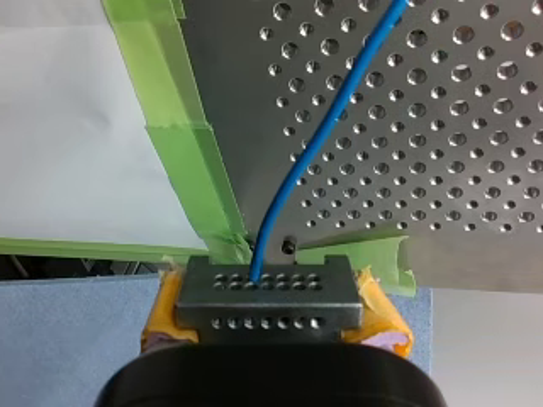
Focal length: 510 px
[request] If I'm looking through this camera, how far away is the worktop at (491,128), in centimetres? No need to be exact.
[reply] 27
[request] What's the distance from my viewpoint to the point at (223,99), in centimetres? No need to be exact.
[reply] 29
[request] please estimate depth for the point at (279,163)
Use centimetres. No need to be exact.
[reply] 32
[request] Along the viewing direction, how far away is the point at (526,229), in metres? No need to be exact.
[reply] 0.32
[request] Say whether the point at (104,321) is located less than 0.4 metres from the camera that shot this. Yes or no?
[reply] no
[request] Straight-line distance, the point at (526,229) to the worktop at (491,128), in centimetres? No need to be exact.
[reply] 8
